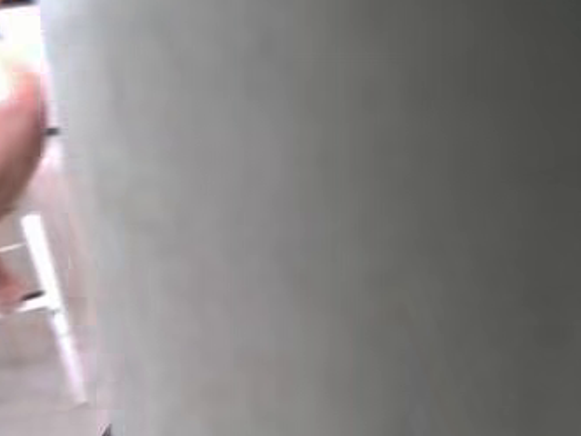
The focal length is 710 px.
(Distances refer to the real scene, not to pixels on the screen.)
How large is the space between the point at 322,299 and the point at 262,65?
16 millimetres

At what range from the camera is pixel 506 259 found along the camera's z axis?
4.7cm

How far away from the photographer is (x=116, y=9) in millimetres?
50

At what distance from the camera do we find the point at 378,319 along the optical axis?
0.05 metres

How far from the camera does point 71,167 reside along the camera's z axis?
5.8cm

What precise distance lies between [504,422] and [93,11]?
4.1cm

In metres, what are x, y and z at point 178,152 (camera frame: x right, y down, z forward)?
(-0.008, -0.004, 0.050)

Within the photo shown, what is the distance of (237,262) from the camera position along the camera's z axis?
5.0cm

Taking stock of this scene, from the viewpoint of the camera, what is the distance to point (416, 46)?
1.76 inches

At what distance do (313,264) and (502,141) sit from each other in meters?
0.01

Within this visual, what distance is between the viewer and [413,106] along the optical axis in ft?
0.15

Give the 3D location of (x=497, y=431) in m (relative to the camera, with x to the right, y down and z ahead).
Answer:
(0.015, 0.015, 0.050)

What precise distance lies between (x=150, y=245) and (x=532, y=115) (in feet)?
0.09

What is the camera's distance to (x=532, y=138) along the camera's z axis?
0.148ft

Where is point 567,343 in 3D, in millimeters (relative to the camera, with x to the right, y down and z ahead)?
(19, 9, 48)

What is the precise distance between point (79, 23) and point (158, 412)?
0.03 metres

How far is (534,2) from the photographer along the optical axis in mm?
44
